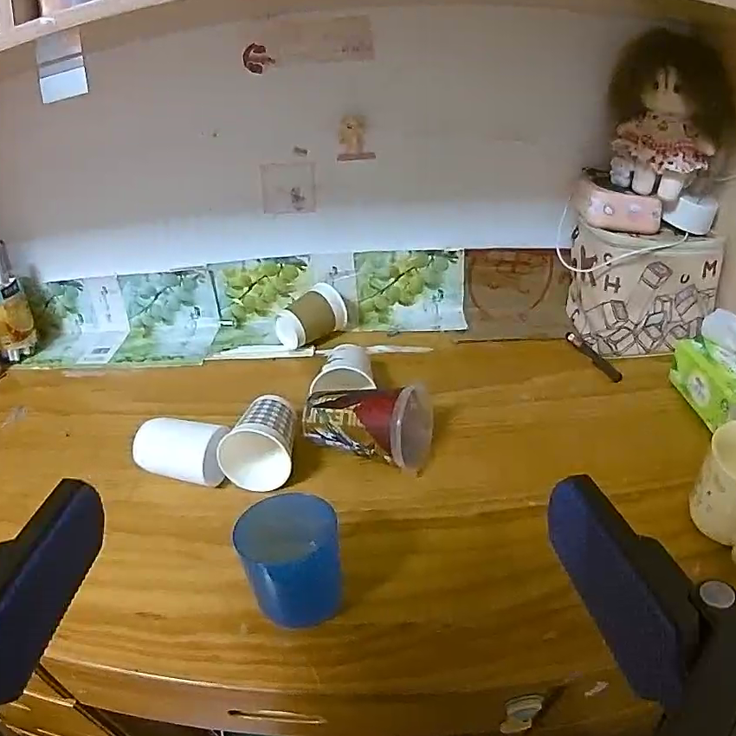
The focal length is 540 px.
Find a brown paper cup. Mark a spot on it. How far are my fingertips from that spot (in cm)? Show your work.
Where the fingertips would meet: pixel (334, 469), depth ~ 12.9 cm
Brown paper cup: pixel (312, 315), depth ~ 69.6 cm
Ahead = object depth - fingertip depth = 69.6 - 12.9 = 56.7 cm
Right of the fingertips ~ -2.4 cm
Down from the fingertips ~ -4.5 cm
Straight-line distance = sqrt(ahead**2 + right**2 + down**2) = sqrt(56.7**2 + (-2.4)**2 + (-4.5)**2) = 56.9 cm
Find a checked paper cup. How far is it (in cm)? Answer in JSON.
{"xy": [261, 443], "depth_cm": 47.9}
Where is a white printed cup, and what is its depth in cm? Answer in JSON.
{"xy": [344, 370], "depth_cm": 54.5}
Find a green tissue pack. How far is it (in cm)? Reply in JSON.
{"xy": [723, 374], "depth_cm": 46.3}
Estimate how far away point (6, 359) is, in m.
0.74
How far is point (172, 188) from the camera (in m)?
0.70
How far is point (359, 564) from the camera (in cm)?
40.6
